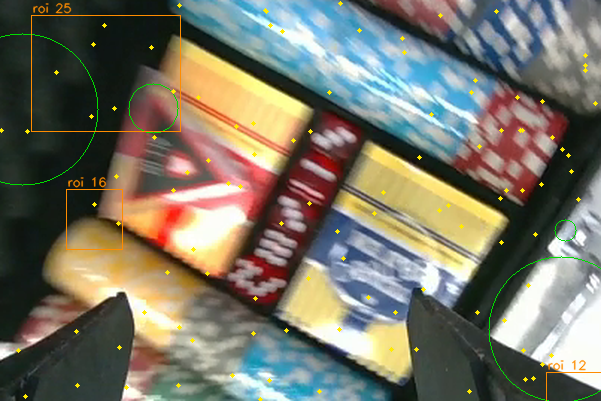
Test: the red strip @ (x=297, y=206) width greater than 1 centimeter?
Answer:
yes
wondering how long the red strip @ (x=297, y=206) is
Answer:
9.6 centimeters
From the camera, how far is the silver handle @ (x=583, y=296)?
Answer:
26.9 centimeters
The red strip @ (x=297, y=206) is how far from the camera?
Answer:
26.9 centimeters
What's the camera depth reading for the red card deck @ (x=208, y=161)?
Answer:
26.8 centimeters
